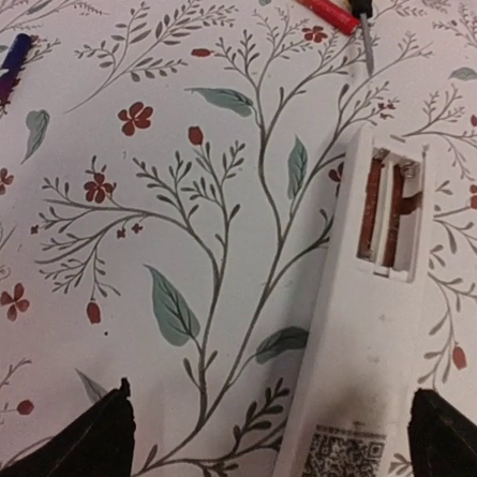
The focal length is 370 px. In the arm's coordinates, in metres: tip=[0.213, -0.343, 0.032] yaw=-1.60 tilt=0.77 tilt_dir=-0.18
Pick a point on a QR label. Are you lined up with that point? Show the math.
QR label: pixel (343, 459)
Spot straight below the gripper: (260, 396)
Gap right in the picture ~ 0.024 m
Gap up in the picture ~ -0.019 m
Picture right, in the arm's axes = (cos(yaw), sin(yaw)) = (cos(-1.60), sin(-1.60)) = (-0.029, -1.000)
Picture up, in the arm's axes = (-sin(yaw), cos(yaw)) = (1.000, -0.029)
Move = gap right * picture right + gap up * picture up = 0.024 * (-0.029, -1.000) + (-0.019) * (1.000, -0.029) = (-0.020, -0.023) m
New position = tip + move = (0.213, -0.343) + (-0.020, -0.023) = (0.193, -0.366) m
Length of the move = sqrt((-0.020)**2 + (-0.023)**2) = 0.030 m
Lined up (within 0.02 m)? 0.030 >= 0.02, so no
